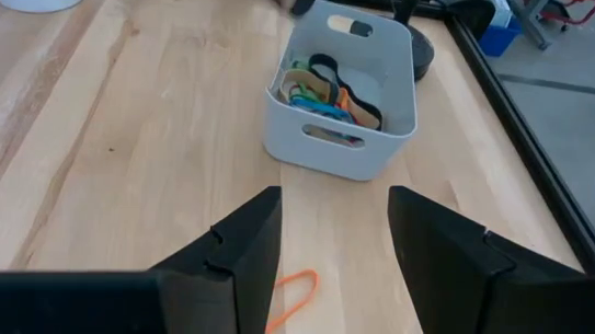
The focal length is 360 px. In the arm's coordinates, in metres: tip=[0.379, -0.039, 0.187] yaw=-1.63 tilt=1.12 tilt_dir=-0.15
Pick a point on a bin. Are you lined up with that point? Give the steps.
Bin: at (343, 93)
Going straight down, the gripper lands: below the image
Error right in the image ≈ 0.070 m
Error up in the image ≈ 0.258 m
Image right, in the arm's axes = (cos(yaw), sin(yaw)) = (cos(-1.63), sin(-1.63)) = (-0.059, -0.998)
Image up, in the arm's axes = (-sin(yaw), cos(yaw)) = (0.998, -0.059)
Move = error right × image right + error up × image up = 0.070 × (-0.059, -0.998) + 0.258 × (0.998, -0.059) = (0.253, -0.085) m
Target = tip + move = (0.379, -0.039) + (0.253, -0.085) = (0.632, -0.124) m
Distance to move = √(0.253² + (-0.085)²) = 0.267 m
Lined up (within 0.02 m)? 0.267 ≥ 0.02, so no
